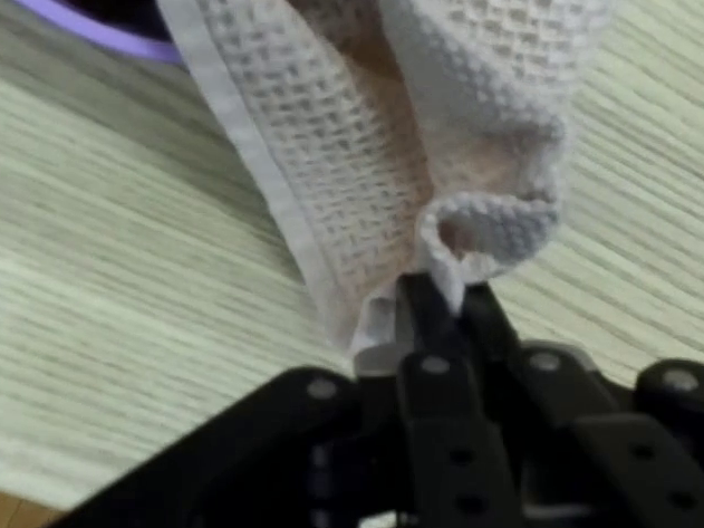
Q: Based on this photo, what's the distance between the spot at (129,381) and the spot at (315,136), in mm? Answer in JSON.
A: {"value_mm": 78}
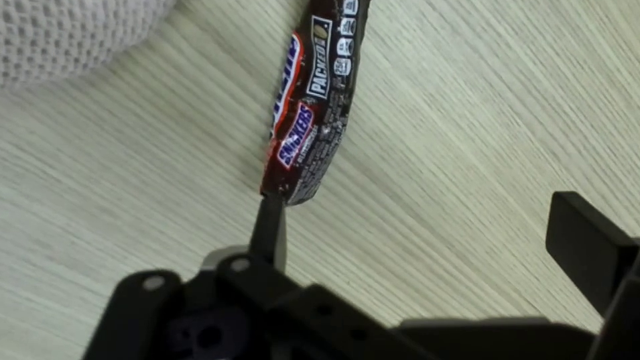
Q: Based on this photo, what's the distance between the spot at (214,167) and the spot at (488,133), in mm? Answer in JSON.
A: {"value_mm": 155}
